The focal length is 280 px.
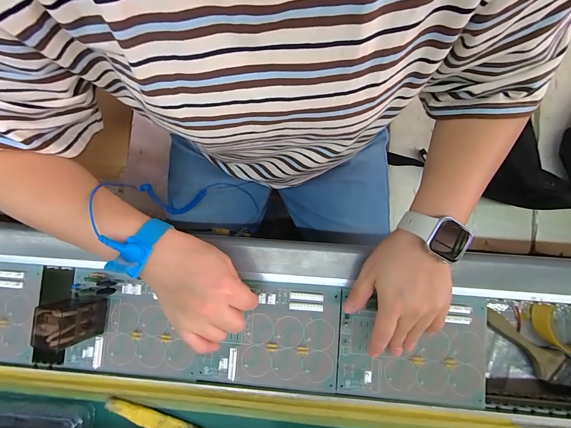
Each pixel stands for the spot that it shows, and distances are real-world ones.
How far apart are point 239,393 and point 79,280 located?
241 mm

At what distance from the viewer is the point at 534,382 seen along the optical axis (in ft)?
1.31

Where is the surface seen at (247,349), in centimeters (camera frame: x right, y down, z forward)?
(-4.5, 16.1, 34.0)

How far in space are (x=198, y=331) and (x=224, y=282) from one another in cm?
5.3

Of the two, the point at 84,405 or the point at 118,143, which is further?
the point at 118,143

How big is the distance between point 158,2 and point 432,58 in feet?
0.65

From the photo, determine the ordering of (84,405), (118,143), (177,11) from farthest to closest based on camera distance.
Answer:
1. (118,143)
2. (84,405)
3. (177,11)

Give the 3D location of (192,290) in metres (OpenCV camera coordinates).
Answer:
(-0.082, 0.067, 0.250)

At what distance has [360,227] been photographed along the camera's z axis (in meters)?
0.48

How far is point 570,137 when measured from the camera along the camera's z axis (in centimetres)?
52.1

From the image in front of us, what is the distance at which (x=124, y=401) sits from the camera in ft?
1.07

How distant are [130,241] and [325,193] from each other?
33.3cm

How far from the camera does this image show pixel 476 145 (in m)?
0.29

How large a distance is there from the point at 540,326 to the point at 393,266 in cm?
29.6

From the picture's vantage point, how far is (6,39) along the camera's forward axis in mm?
192

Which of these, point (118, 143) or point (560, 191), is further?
point (560, 191)

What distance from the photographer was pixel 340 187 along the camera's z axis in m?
0.48

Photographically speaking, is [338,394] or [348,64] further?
[338,394]

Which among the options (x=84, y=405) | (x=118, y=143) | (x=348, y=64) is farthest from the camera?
(x=118, y=143)

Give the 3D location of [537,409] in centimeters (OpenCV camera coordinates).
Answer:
(28.7, 22.3, 32.5)

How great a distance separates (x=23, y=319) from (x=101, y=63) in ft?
1.08

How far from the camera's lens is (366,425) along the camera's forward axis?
31.6 cm

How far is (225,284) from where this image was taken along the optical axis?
0.26 meters
